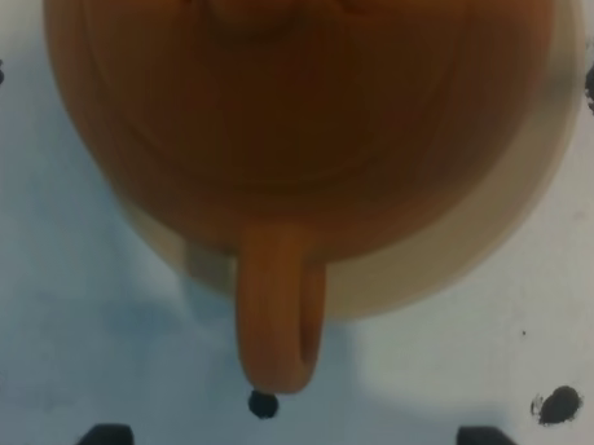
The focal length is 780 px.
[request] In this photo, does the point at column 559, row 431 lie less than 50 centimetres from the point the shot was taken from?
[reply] yes
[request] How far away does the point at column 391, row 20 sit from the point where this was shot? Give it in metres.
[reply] roughly 0.123 metres
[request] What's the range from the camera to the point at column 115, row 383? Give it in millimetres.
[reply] roughly 200 millimetres
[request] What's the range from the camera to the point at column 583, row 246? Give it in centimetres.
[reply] roughly 18.1 centimetres
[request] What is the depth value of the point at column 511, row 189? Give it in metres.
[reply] roughly 0.180 metres
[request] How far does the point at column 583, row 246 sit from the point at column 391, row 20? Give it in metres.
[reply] roughly 0.084 metres
